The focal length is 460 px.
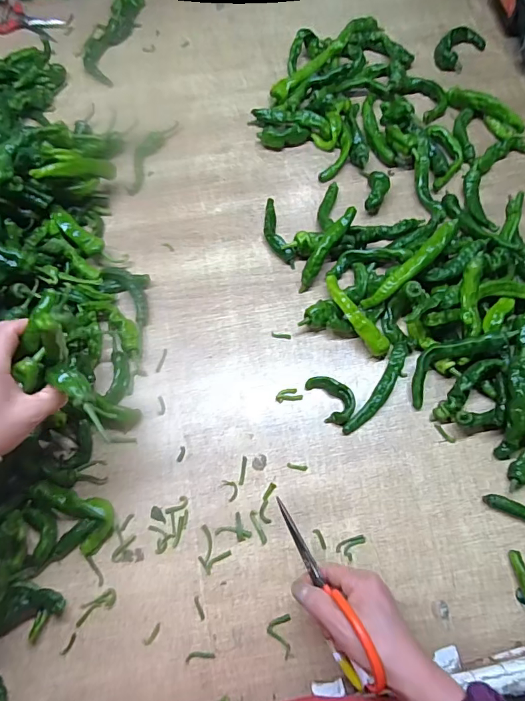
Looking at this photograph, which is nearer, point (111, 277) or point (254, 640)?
point (254, 640)

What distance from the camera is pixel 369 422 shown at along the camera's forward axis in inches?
22.45

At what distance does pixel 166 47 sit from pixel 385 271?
60.0cm

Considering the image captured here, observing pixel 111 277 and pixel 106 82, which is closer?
pixel 111 277

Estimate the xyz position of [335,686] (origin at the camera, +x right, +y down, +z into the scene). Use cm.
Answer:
(7.5, 34.2, 46.7)

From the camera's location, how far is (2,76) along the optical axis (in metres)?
0.775

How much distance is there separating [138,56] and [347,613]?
925 mm

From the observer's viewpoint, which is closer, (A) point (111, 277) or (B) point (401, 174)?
(A) point (111, 277)

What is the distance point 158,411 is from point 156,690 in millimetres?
292

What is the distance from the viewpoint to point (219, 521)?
0.528 m

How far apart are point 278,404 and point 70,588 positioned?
310mm

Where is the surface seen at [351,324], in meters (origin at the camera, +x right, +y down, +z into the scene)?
(0.115, -0.034, 0.592)

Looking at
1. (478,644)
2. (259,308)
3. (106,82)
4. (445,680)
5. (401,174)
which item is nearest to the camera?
(445,680)

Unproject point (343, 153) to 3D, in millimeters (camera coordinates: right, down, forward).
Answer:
(127, -310, 720)

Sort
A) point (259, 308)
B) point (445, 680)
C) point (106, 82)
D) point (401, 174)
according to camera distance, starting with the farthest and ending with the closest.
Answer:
point (106, 82), point (401, 174), point (259, 308), point (445, 680)

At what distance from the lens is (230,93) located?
2.561 feet

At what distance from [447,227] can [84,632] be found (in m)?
0.640

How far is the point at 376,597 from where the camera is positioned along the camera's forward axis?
405 millimetres

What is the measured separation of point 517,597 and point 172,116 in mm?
823

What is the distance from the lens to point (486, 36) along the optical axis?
2.773ft

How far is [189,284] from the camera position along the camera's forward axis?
639mm

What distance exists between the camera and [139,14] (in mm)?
870

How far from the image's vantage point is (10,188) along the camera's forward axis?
0.580m
